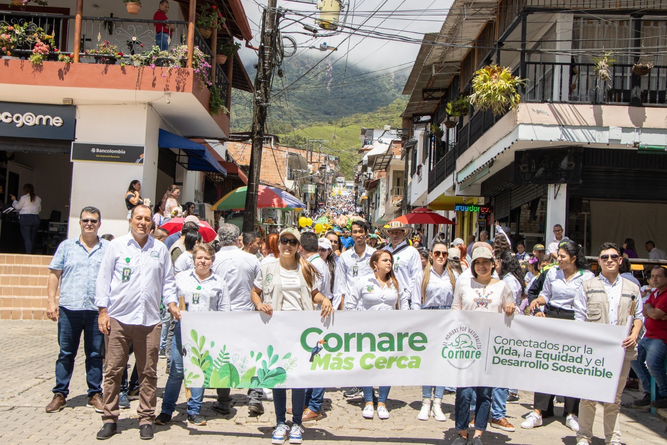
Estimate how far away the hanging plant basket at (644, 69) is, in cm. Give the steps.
Edges: (631, 69), (653, 66)
Physical size ≈ 40.9 cm
Apparent size = sqrt((653 - 631)^2 + (69 - 66)^2) = 22 px
Focal length ≈ 620 px
Distance from the camera = focal length * physical size / apparent size = 620 * 40.9 / 22 = 1152.6 cm
